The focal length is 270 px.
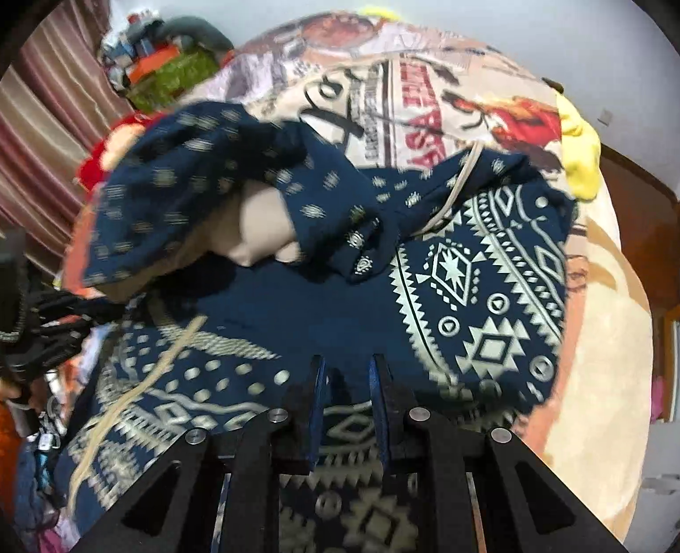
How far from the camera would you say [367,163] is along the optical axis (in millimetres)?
242

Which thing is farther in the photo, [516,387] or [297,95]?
[297,95]

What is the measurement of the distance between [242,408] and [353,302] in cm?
9.3

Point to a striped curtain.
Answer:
(44,125)

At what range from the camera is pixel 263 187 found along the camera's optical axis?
163 millimetres

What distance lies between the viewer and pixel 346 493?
0.096 metres

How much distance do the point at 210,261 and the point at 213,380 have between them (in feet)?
0.353

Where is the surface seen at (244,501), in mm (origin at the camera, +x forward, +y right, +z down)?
(39, -20, 46)

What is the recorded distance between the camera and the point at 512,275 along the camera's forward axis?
5.10 inches

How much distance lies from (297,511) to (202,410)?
8.3 centimetres

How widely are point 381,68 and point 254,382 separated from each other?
377 millimetres

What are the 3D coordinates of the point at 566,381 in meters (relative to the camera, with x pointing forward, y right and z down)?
(0.111, 0.134, 0.060)

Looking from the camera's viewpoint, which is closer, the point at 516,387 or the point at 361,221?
the point at 516,387

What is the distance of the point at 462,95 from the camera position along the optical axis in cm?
25.0

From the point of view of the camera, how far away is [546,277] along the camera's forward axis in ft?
0.390

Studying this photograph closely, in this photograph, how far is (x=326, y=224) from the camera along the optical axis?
0.153m

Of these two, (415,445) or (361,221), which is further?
(361,221)

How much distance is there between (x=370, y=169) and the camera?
21.8 cm
